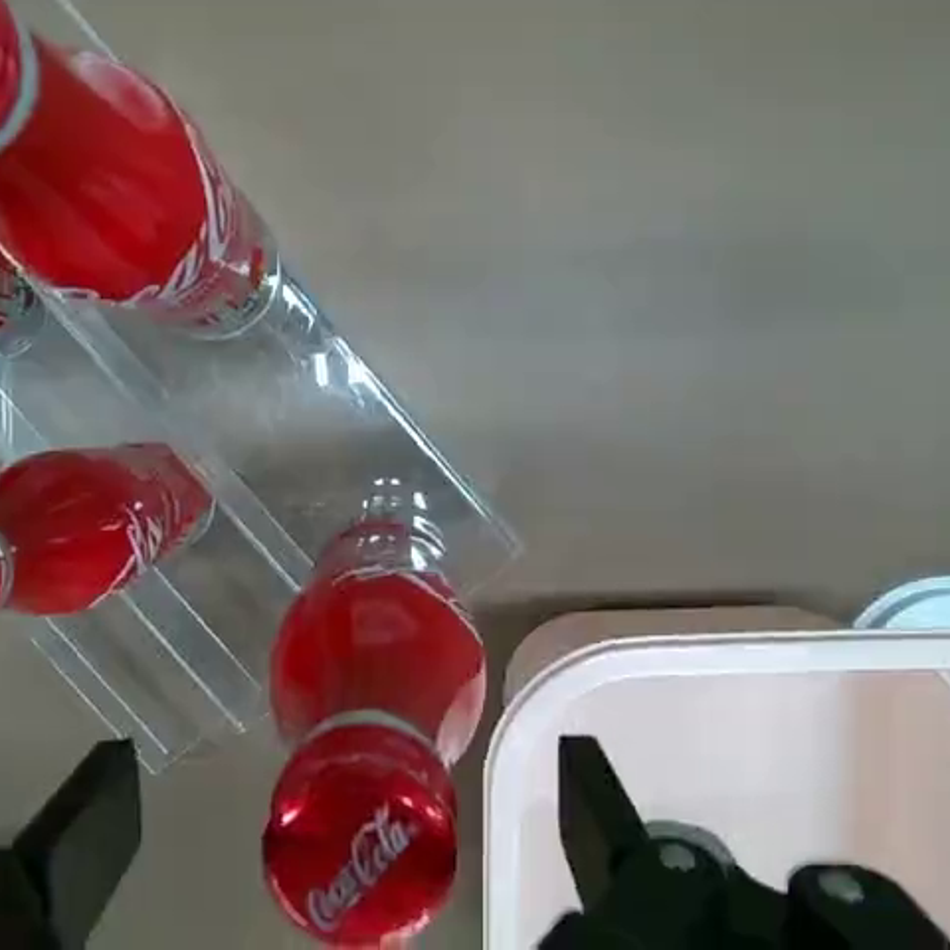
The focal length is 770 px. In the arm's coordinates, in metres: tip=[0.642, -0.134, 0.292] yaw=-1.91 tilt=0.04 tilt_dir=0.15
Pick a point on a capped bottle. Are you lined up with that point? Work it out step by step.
Capped bottle: at (377, 794)
Where the gripper would land: (354, 746)
Gap right in the picture: about 0.007 m
Gap up in the picture: about 0.013 m (measured in the arm's xy plane; from this camera angle, the point appears below the landing spot)
Picture right, in the arm's axes = (cos(yaw), sin(yaw)) = (cos(-1.91), sin(-1.91)) = (-0.333, -0.943)
Picture up, in the arm's axes = (-sin(yaw), cos(yaw)) = (0.943, -0.333)
Move = gap right * picture right + gap up * picture up = 0.007 * (-0.333, -0.943) + 0.013 * (0.943, -0.333) = (0.010, -0.011) m
New position = tip + move = (0.642, -0.134) + (0.010, -0.011) = (0.652, -0.145) m
Length of the move = sqrt(0.010^2 + (-0.011)^2) = 0.015 m
Lined up (within 0.02 m)? 0.015 < 0.02, so yes
